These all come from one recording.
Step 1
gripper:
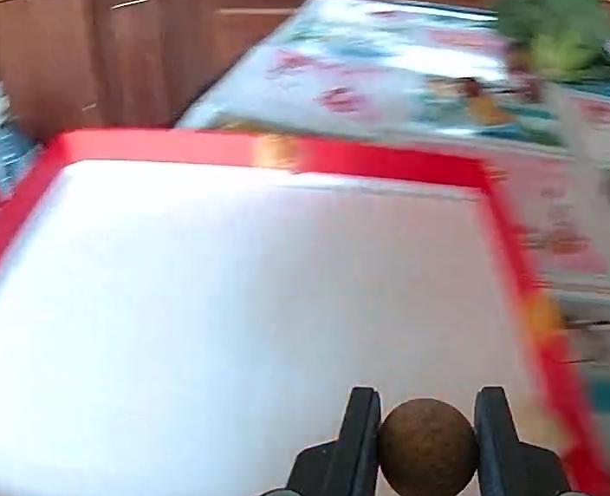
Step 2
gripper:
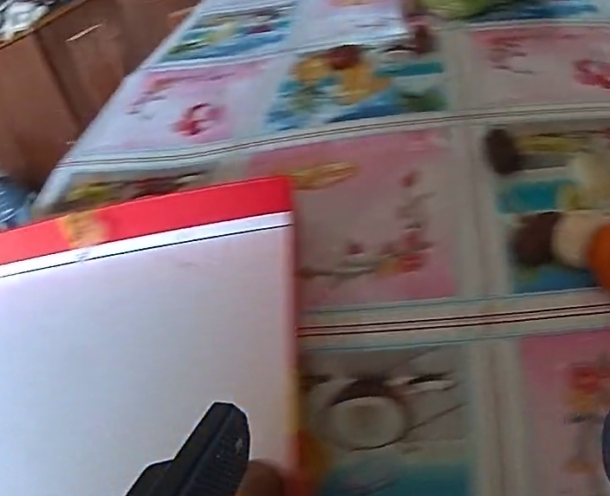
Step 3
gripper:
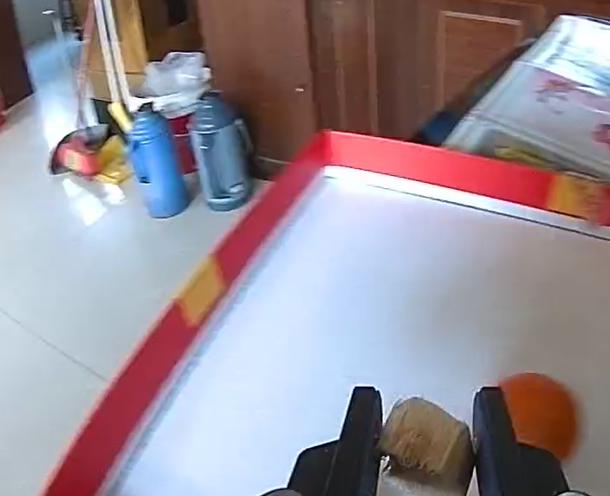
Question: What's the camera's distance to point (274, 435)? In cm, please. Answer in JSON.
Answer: {"estimate_cm": 17.7}

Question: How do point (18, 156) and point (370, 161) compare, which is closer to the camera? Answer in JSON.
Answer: {"estimate": "point (370, 161)"}

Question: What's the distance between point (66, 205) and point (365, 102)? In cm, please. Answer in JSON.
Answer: {"estimate_cm": 118.5}

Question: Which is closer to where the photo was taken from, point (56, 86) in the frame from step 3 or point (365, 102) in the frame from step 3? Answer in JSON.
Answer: {"estimate": "point (365, 102) in the frame from step 3"}

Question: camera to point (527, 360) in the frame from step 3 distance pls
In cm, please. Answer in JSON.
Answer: {"estimate_cm": 19.0}

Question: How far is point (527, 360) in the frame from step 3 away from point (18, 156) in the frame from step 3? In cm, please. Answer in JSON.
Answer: {"estimate_cm": 270.9}

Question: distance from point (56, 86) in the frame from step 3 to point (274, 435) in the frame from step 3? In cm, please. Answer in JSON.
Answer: {"estimate_cm": 362.6}

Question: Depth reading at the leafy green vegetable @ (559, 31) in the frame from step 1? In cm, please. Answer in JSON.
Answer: {"estimate_cm": 45.8}

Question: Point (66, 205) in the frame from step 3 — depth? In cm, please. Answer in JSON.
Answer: {"estimate_cm": 190.5}

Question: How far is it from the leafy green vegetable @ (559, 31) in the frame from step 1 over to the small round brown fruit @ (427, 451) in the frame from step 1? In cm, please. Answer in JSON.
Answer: {"estimate_cm": 49.6}

